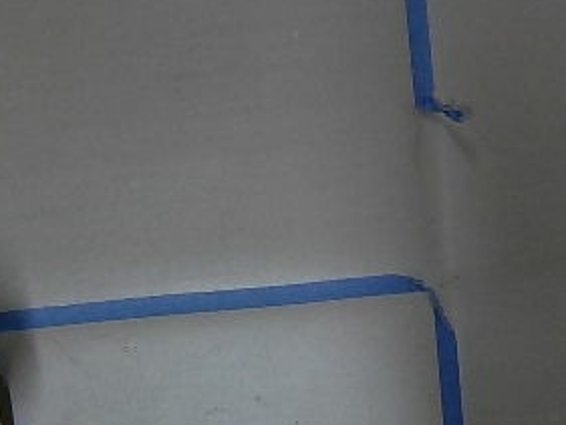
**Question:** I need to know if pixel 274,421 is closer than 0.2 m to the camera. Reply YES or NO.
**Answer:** NO

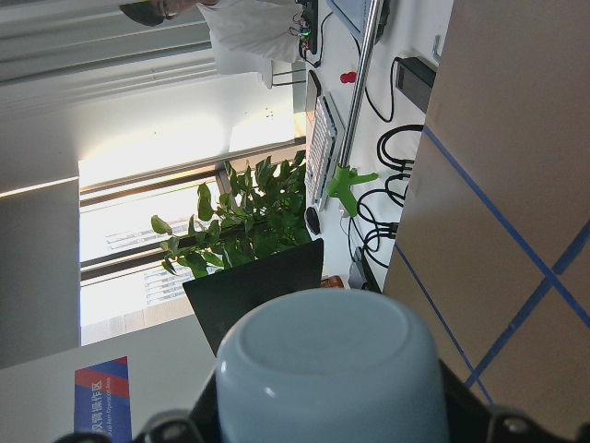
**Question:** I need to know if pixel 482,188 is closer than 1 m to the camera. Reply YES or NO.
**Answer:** YES

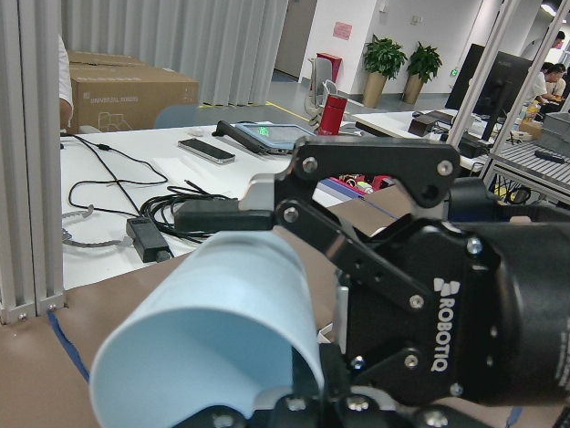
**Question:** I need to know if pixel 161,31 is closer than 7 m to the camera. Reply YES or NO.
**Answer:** YES

